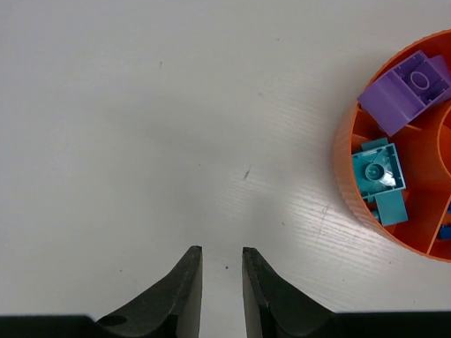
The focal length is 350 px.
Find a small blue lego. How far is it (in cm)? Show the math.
Location: (377, 169)
Edges: (370, 142), (391, 223)
Span in pixels = sqrt((391 - 370)^2 + (223 - 142)^2) = 84 px
Physical span: about 6.1 cm
Distance from the camera = focal length * physical span / span in pixels = 350 * 6.1 / 84 = 25.4 cm
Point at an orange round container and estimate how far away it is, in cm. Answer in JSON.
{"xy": [449, 148], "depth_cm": 27.5}
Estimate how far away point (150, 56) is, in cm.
33.3
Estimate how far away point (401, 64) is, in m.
0.208
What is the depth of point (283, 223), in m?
0.323
